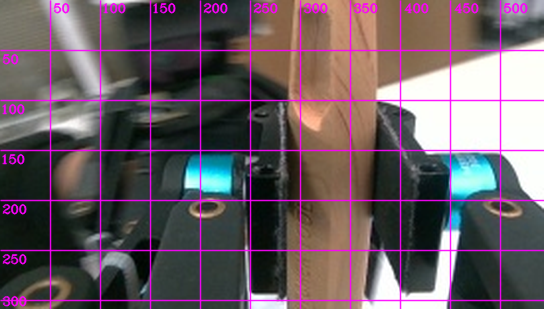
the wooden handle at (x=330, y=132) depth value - 92 mm
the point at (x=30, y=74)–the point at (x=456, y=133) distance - 2301 mm
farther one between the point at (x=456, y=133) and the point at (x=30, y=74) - the point at (x=30, y=74)
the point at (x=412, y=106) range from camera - 533 mm
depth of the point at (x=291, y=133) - 96 mm
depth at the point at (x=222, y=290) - 54 mm
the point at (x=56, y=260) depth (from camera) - 297 mm
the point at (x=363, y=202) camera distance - 101 mm
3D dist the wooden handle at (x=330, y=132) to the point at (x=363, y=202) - 21 mm
